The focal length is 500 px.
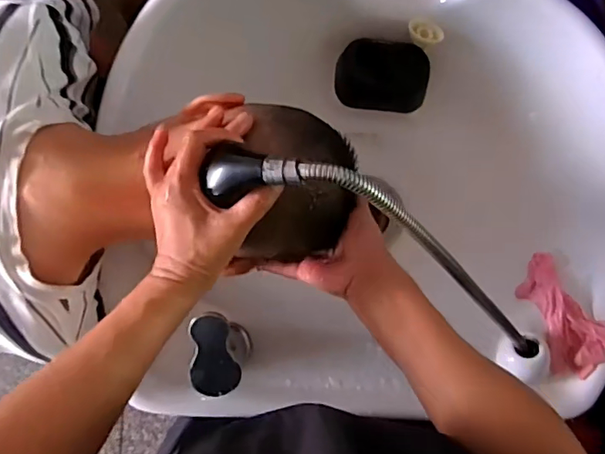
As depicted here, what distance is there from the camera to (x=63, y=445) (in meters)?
0.33

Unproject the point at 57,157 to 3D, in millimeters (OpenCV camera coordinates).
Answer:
(-190, -57, 426)

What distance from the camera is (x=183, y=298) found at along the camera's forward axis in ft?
1.27

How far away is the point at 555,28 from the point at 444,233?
0.32 metres

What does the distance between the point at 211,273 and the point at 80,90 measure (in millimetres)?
250

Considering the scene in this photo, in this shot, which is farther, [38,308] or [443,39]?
[443,39]

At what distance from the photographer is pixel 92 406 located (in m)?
0.34

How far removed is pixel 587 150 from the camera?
0.56 meters

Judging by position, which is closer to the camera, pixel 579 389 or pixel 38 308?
pixel 38 308

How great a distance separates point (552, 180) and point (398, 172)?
0.22 m

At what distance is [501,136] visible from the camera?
25.37 inches

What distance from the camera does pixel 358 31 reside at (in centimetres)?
61.9

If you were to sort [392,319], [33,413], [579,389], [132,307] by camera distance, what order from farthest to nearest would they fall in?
[579,389]
[392,319]
[132,307]
[33,413]

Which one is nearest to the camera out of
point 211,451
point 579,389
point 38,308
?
point 211,451

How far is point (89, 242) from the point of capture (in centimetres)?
45.5

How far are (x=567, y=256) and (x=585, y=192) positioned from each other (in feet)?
0.28

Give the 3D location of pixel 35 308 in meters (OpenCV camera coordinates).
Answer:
(-0.214, 0.064, 0.456)

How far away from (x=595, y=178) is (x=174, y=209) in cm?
48.8

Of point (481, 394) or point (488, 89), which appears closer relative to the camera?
point (481, 394)

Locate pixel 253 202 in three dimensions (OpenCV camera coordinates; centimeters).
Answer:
(-3.3, -1.9, 37.1)

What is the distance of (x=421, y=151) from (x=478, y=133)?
8.8 centimetres

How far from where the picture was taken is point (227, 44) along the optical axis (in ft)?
1.92

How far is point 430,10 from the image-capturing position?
0.58 meters
